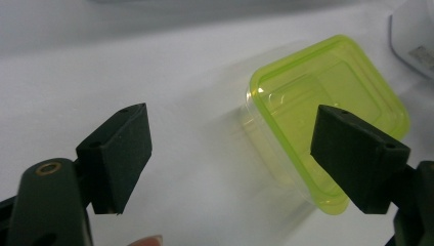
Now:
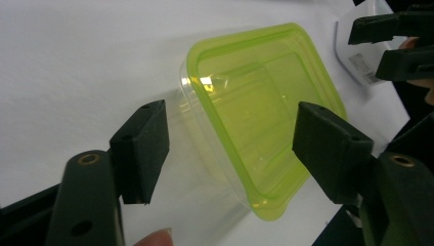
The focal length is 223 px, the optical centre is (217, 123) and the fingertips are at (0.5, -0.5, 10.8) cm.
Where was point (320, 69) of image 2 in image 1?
[373, 73]
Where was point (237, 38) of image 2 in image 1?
[290, 59]
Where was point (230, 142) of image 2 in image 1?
[293, 149]
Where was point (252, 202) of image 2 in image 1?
[316, 199]
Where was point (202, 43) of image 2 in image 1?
[261, 69]
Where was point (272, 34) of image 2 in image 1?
[321, 49]
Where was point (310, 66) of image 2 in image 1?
[363, 71]
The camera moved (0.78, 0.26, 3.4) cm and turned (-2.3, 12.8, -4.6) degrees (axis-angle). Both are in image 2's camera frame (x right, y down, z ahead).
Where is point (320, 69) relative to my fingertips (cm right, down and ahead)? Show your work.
In image 1: (373, 73)
Lens distortion: small
Without the rotation = (373, 73) rotated by (2.3, -12.8, 4.6) degrees = (312, 79)
Parallax in y = 79 - 69 = 10 px
Pixels from centre = 79 - 123 = -44 px
Depth = (focal length * move down - pixels from centre * move ahead) / parallax = (223 * 0.26 - (-44) * 3.4) / 10 = (57.98 - (-149.6)) / 10 = 207.58 / 10 = 20.8 cm
Right of the camera ~ 9.8 cm
Down from the camera ~ -5.1 cm
From the fingertips = (right, down, depth) - fingertips = (9.8, -5.1, 20.8) - (0.5, -0.5, 10.8) = (9.3, -4.6, 10.0) cm
If I closed now, would that point be between the fingertips? no
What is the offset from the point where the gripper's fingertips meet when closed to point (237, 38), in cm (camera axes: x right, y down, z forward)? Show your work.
In image 1: (290, 59)
Lens distortion: small
Without the rotation = (290, 59) rotated by (2.3, -12.8, 4.6) degrees = (243, 56)
Parallax in y = 56 - 38 = 18 px
Pixels from centre = 56 - 123 = -67 px
Depth = (focal length * move down - pixels from centre * move ahead) / parallax = (223 * 0.26 - (-67) * 3.4) / 18 = (57.98 - (-227.8)) / 18 = 285.78 / 18 = 15.9 cm
Right of the camera = (x - centre x) * depth / focal length = (237 - 217) * 15.9 / 223 = 1.4 cm
Down from the camera = (y - centre y) * depth / focal length = (38 - 123) * 15.9 / 223 = -6.1 cm
From the fingertips = (right, down, depth) - fingertips = (1.4, -6.1, 15.9) - (0.5, -0.5, 10.8) = (0.9, -5.6, 5.1) cm
If I closed now, would that point be between the fingertips? no
